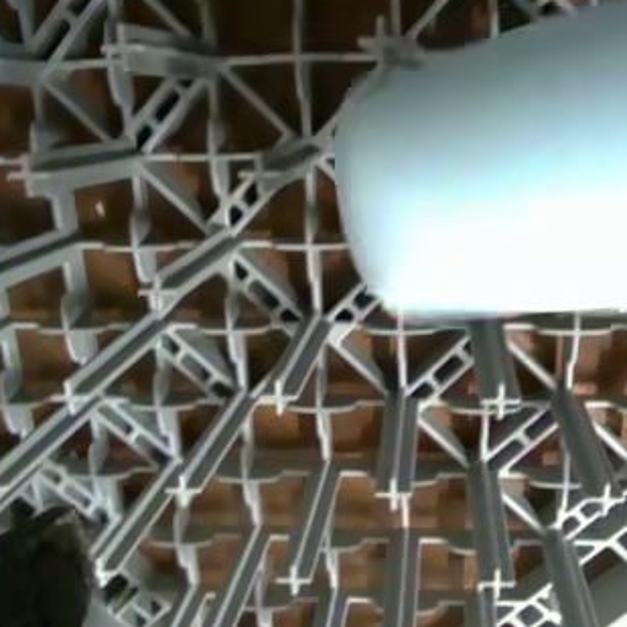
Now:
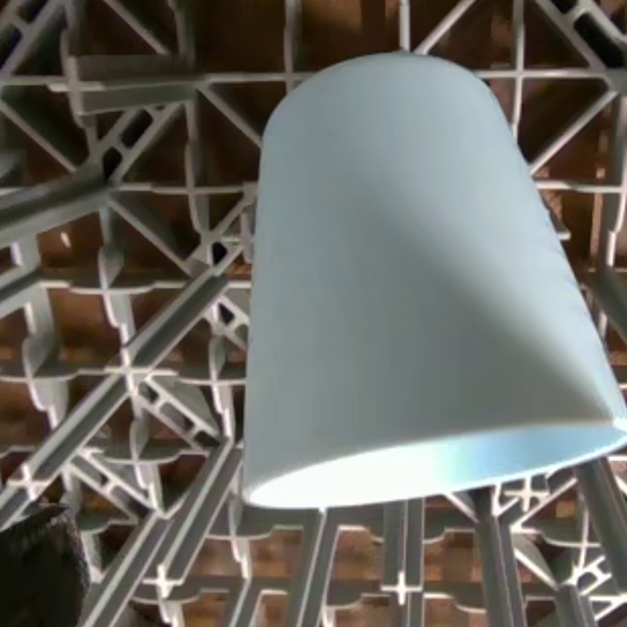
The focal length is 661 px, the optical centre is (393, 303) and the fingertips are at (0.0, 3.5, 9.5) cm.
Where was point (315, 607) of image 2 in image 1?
[316, 541]
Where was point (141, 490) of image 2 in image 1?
[161, 437]
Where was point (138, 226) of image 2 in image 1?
[165, 192]
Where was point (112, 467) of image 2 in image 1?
[137, 417]
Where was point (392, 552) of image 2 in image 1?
[387, 470]
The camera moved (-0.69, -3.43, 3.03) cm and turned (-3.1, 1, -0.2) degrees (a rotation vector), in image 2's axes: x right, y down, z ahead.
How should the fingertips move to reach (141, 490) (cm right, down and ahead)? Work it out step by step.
Match in image 1: (161, 437)
Lens distortion: small
With the camera's turn undone = (161, 437) rotated by (3.1, -1, 0.2) degrees = (150, 400)
Shift in y = 400 - 490 = -90 px
Pixels from centre = 400 - 303 = 97 px
Depth = (focal length × move down - pixels from centre × move ahead) / shift = (661 × (-3.43) - 97 × 3.03) / (-90) = (-2267.23 - 293.91) / (-90) = -2561.14 / (-90) = 28.5 cm
Right of the camera = (x - centre x) × depth / focal length = (141 - 393) × 28.5 / 661 = -10.9 cm
Down from the camera = (y - centre y) × depth / focal length = (490 - 303) × 28.5 / 661 = 8.1 cm
Offset = (right, down, depth) - fingertips = (-10.9, 8.1, 28.5) - (0.0, 3.5, 9.5) = (-10.9, 4.6, 19.0) cm
Would closing now pinch that exact spot? no
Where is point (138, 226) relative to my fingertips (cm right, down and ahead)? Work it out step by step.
Match in image 1: (165, 192)
Lens distortion: small
With the camera's turn undone = (165, 192) rotated by (3.1, -1, 0.2) degrees = (150, 153)
Shift in y = 153 - 226 = -73 px
Pixels from centre = 153 - 303 = -150 px
Depth = (focal length × move down - pixels from centre × move ahead) / shift = (661 × (-3.43) - (-150) × 3.03) / (-73) = (-2267.23 - (-454.5)) / (-73) = -1812.73 / (-73) = 24.8 cm
Right of the camera = (x - centre x) × depth / focal length = (138 - 393) × 24.8 / 661 = -9.6 cm
Down from the camera = (y - centre y) × depth / focal length = (226 - 303) × 24.8 / 661 = -2.9 cm
Offset = (right, down, depth) - fingertips = (-9.6, -2.9, 24.8) - (0.0, 3.5, 9.5) = (-9.6, -6.4, 15.3) cm
Would closing now pinch that exact spot? no
